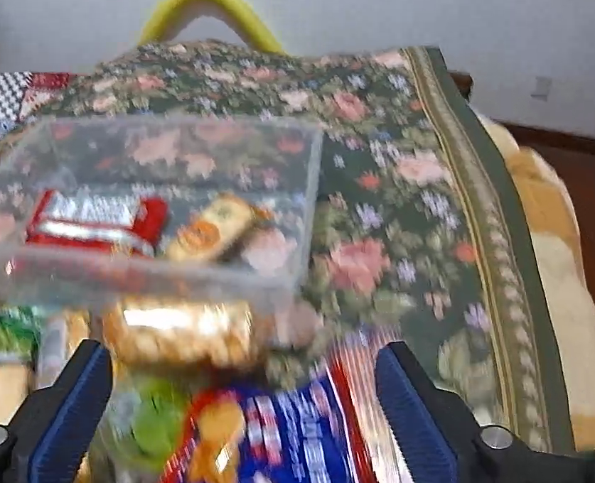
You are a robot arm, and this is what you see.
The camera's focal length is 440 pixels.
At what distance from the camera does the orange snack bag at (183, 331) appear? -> That's 0.199 m.
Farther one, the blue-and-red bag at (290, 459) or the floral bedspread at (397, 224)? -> The floral bedspread, it's more distant.
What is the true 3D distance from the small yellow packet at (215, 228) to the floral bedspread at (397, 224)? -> About 0.141 m, straight-line.
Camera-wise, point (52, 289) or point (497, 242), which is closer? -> That would be point (52, 289).
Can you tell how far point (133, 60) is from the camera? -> I'd estimate 0.616 m.
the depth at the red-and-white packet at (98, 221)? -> I'd estimate 0.311 m.
